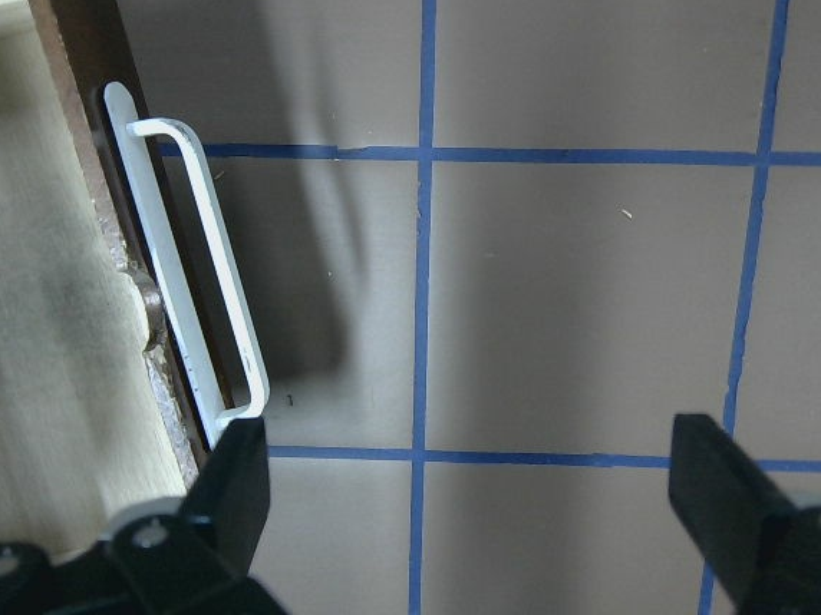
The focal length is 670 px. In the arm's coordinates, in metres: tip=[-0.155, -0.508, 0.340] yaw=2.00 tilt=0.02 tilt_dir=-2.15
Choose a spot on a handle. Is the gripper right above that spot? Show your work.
Handle: at (131, 131)
Where the gripper would land: (451, 235)
Gap right in the picture ≈ -0.157 m
Gap up in the picture ≈ 0.075 m
Picture right, in the arm's axes = (cos(yaw), sin(yaw)) = (cos(2.00), sin(2.00)) = (-0.416, 0.909)
Picture up, in the arm's axes = (-sin(yaw), cos(yaw)) = (-0.909, -0.416)
Move = gap right × picture right + gap up × picture up = -0.157 × (-0.416, 0.909) + 0.075 × (-0.909, -0.416) = (-0.003, -0.174) m
New position = tip + move = (-0.155, -0.508) + (-0.003, -0.174) = (-0.158, -0.682) m
Distance to move = √((-0.003)² + (-0.174)²) = 0.174 m
Lined up (within 0.02 m)? 0.174 ≥ 0.02, so no
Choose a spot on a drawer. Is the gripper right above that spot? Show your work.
Drawer: at (73, 422)
Where the gripper would land: (451, 235)
Gap right in the picture ≈ -0.229 m
Gap up in the picture ≈ -0.094 m
Picture right, in the arm's axes = (cos(yaw), sin(yaw)) = (cos(2.00), sin(2.00)) = (-0.416, 0.909)
Picture up, in the arm's axes = (-sin(yaw), cos(yaw)) = (-0.909, -0.416)
Move = gap right × picture right + gap up × picture up = -0.229 × (-0.416, 0.909) + (-0.094) × (-0.909, -0.416) = (0.181, -0.169) m
New position = tip + move = (-0.155, -0.508) + (0.181, -0.169) = (0.026, -0.677) m
Distance to move = √(0.181² + (-0.169)²) = 0.248 m
Lined up (within 0.02 m)? 0.248 ≥ 0.02, so no
